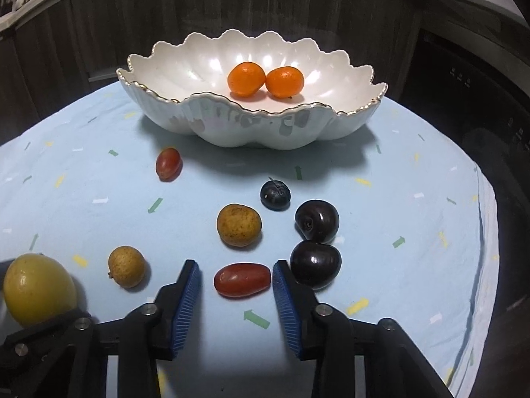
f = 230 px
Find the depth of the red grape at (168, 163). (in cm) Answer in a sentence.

Seen from the camera, the red grape at (168, 163) lies at a depth of 16.9 cm.

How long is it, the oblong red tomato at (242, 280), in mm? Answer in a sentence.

The overall length of the oblong red tomato at (242, 280) works out to 30 mm.

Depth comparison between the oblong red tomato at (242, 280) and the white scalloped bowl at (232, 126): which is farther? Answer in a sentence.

Of the oblong red tomato at (242, 280) and the white scalloped bowl at (232, 126), the one farther from the camera is the white scalloped bowl.

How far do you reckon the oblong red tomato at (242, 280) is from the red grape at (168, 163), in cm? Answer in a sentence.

The distance from the oblong red tomato at (242, 280) to the red grape at (168, 163) is 10.6 cm.

